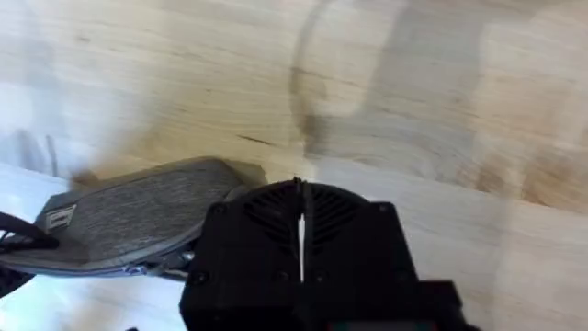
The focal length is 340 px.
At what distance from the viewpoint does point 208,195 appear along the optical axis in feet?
0.863

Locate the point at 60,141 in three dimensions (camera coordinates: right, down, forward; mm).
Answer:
(-237, -20, 334)

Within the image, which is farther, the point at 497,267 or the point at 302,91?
the point at 497,267

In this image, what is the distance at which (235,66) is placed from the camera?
0.892 feet

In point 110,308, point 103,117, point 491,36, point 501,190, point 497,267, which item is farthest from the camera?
point 110,308

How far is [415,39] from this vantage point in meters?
0.239

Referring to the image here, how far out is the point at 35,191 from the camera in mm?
366

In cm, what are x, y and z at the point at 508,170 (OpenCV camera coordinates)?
(16.2, 0.7, 25.8)

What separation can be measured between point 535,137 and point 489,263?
0.376 feet

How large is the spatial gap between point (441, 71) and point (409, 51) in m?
0.027

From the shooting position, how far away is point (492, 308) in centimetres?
30.5

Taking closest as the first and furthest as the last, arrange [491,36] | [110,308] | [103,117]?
[491,36], [103,117], [110,308]

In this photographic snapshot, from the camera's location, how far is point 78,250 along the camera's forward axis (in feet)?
0.864

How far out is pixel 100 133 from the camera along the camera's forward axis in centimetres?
32.1

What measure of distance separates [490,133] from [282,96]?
161 millimetres

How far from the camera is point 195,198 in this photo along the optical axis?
26.3 centimetres

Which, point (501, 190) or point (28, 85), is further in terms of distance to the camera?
point (28, 85)

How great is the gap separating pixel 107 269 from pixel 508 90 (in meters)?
0.318

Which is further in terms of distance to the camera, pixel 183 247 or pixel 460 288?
pixel 460 288

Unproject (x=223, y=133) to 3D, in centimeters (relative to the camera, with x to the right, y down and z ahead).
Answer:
(-6.5, -2.4, 29.5)

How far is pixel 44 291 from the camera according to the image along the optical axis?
1.389ft

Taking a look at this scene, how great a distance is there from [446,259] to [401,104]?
14.5 cm

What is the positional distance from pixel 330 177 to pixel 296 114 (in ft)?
0.202
